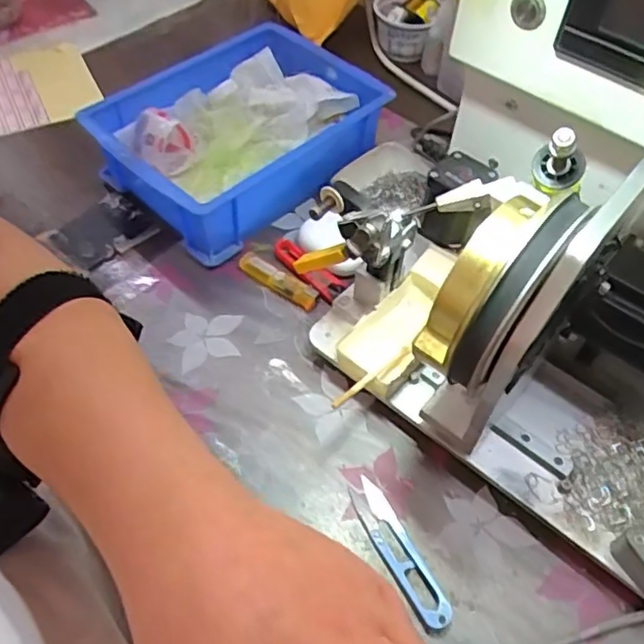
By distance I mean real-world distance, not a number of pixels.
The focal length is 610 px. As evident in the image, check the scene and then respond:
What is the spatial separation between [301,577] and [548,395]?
0.950ft

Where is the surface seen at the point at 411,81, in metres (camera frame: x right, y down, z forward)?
(0.110, -0.299, 0.760)

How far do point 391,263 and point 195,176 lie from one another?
0.286 m

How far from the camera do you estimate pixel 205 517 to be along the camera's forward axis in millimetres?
226

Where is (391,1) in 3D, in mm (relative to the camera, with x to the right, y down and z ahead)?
(84, -389, 746)

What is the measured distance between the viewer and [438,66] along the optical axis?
71.2 centimetres

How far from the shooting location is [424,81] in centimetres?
74.4

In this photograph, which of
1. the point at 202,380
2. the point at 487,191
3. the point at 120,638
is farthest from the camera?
the point at 202,380

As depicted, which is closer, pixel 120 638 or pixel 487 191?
pixel 120 638

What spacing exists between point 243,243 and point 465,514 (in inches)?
11.99

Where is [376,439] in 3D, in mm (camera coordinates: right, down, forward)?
(41, 87, 453)

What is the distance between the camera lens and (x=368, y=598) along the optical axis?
0.749 ft

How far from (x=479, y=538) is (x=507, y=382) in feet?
0.465

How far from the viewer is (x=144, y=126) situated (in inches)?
24.06

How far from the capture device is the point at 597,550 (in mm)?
389

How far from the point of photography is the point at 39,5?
84.2 centimetres

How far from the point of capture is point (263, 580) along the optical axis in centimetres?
21.4

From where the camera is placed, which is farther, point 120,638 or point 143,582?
point 120,638

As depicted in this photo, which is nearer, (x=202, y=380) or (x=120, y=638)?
(x=120, y=638)

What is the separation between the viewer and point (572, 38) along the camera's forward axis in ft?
1.114

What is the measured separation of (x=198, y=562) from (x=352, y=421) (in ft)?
0.848

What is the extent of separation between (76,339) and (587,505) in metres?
0.332

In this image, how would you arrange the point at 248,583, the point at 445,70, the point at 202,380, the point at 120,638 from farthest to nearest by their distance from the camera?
1. the point at 445,70
2. the point at 202,380
3. the point at 120,638
4. the point at 248,583
